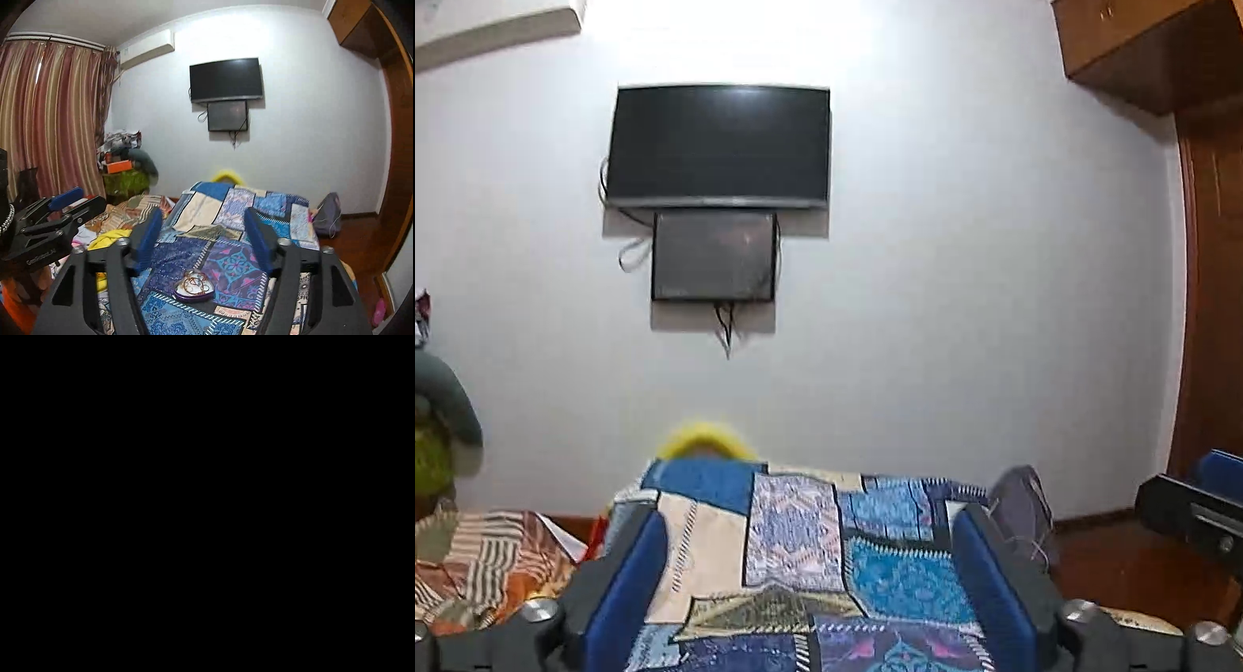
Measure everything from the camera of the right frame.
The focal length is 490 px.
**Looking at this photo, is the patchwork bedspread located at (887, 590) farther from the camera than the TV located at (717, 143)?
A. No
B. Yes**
A. No

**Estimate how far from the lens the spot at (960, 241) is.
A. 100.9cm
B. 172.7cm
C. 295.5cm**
B. 172.7cm

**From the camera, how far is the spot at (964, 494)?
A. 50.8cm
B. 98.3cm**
B. 98.3cm

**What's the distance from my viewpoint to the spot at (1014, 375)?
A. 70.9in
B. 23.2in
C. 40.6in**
A. 70.9in

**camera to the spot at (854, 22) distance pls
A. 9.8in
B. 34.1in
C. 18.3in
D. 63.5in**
D. 63.5in

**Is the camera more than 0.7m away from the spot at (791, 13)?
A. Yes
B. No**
A. Yes

